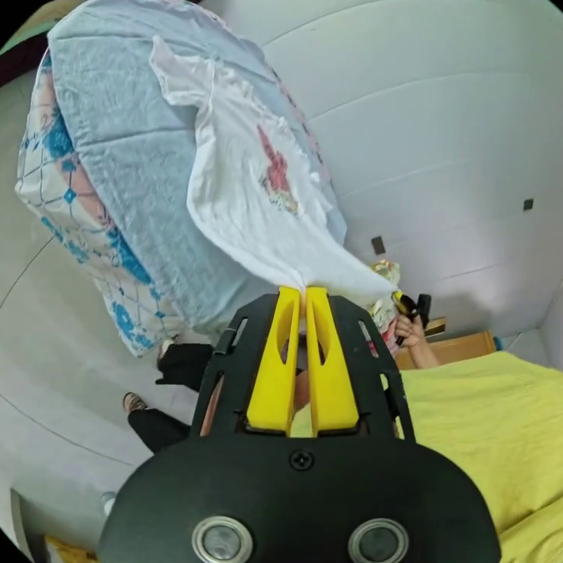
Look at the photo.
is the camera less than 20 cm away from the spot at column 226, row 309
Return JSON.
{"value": false}

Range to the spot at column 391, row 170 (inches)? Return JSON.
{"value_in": 57.1}

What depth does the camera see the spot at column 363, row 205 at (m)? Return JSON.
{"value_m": 1.748}

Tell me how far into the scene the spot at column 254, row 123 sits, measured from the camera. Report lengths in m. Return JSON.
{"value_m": 0.626}

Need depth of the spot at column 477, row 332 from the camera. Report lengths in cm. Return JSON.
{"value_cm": 242.6}

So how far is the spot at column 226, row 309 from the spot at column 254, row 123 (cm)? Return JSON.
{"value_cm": 63.4}

